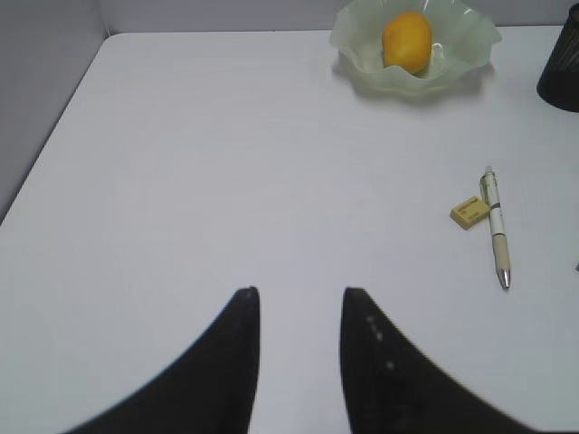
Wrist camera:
Question: Can you estimate how wide the eraser near (471, 212) actually is, in mm? Return JSON.
Answer: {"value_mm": 23}

Question: How long is the eraser near (471, 212) from one end to the other, in mm? Return JSON.
Answer: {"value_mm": 34}

Question: Find the distance between the eraser near (471, 212) and the camera. (Unit: mm) Return JSON.
Answer: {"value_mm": 429}

Question: Give me the direct distance from the pen holder near (557, 88) to the eraser near (471, 212). (Unit: mm) Return JSON.
Answer: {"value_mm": 230}

